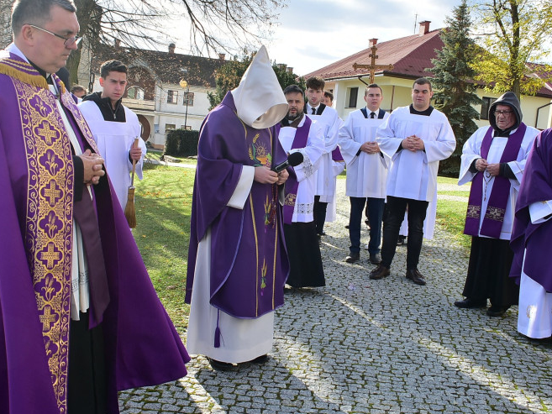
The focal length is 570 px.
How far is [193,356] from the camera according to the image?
437 cm

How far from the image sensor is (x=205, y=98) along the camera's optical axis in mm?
62230

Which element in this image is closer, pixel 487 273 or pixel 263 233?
pixel 263 233

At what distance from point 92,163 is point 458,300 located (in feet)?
15.7

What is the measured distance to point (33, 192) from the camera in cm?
234

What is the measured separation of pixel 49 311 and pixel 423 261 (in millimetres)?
6454

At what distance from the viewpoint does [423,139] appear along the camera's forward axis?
6.79m

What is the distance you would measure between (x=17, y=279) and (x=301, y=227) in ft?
13.8

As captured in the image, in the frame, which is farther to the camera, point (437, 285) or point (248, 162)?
point (437, 285)

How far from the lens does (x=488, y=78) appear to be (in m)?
20.0

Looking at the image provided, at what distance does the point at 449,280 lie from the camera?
713cm

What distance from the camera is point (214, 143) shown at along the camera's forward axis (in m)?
3.94

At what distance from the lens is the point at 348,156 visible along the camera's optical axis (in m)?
8.13

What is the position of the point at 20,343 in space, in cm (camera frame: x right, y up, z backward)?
(-99, -53, -225)

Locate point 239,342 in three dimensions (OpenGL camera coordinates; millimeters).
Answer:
(-261, -960, -4072)

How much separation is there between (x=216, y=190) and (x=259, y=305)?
87cm

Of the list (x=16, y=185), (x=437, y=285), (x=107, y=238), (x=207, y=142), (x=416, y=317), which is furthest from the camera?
(x=437, y=285)

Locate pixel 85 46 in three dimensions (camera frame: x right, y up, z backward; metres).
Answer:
(-5.73, 4.83, -17.14)

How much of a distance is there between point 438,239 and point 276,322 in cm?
530

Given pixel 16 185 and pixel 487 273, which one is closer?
pixel 16 185

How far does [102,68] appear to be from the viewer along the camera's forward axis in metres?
5.93

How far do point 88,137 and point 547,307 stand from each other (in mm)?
4145

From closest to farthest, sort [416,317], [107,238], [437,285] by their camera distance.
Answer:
[107,238], [416,317], [437,285]
